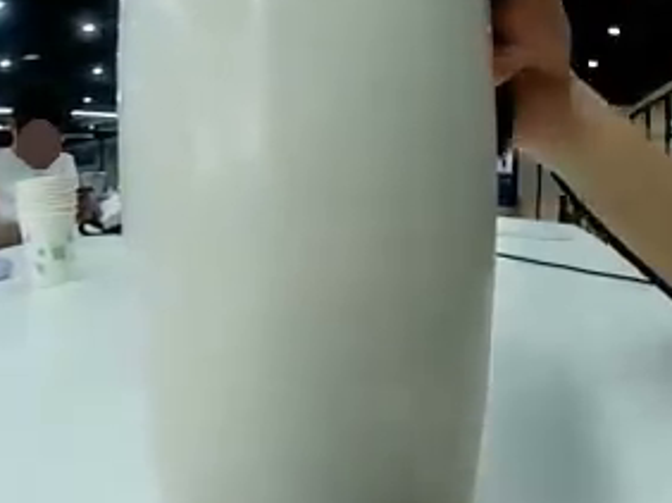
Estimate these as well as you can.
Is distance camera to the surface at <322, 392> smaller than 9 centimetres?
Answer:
Yes.
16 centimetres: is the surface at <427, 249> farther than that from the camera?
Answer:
No.
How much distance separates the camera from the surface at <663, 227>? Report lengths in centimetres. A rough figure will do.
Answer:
23 centimetres.
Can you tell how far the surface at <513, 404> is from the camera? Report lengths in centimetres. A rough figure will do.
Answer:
23 centimetres.
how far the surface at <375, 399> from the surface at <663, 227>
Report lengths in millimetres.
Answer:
243 millimetres.
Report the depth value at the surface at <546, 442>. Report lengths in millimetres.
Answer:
190 millimetres.
